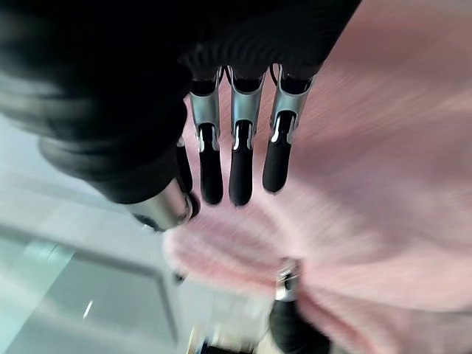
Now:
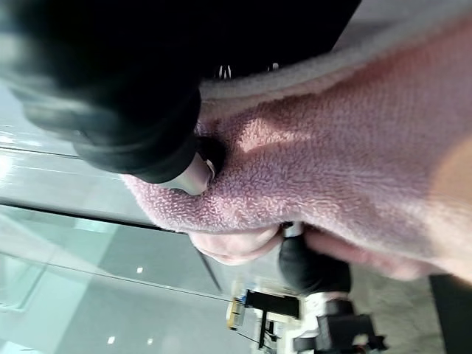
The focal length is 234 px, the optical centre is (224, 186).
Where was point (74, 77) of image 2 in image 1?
on the gripper
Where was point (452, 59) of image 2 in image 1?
[337, 189]
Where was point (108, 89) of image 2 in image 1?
on the gripper
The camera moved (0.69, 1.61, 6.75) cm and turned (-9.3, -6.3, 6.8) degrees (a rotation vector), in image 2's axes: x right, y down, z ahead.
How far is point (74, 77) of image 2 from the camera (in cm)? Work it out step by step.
In image 1: it moves with the camera, so can't triangulate
Depth ≈ 4.6 cm
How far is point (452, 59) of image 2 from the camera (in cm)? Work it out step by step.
In image 1: (337, 189)
Lens distortion: small
With the camera's turn undone = (337, 189) rotated by (9.3, 6.3, -6.8) degrees = (370, 134)
Shift in x = 370 − 452 = -82 px
Pixels from centre = 370 − 224 = 146 px
Depth = (focal length × move right − pixels from centre × move ahead) ÷ shift = (234 × 0.69 − 146 × 6.75) ÷ (-82) = (161.46 − 985.5) ÷ (-82) = -824.04 ÷ (-82) = 10.0 cm
